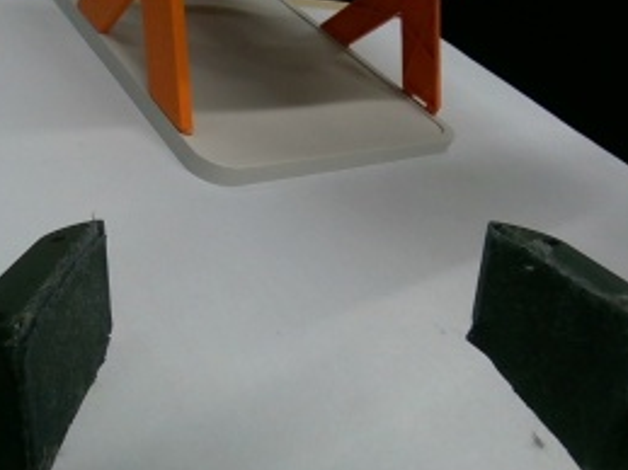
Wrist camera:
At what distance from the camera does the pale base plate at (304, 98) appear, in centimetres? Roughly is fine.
roughly 36cm

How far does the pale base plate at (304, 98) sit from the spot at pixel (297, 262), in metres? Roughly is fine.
roughly 0.16m

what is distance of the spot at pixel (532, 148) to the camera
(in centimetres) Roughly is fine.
roughly 50cm

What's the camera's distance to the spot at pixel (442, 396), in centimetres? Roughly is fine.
roughly 22cm

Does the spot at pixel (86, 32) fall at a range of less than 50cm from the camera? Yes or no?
yes

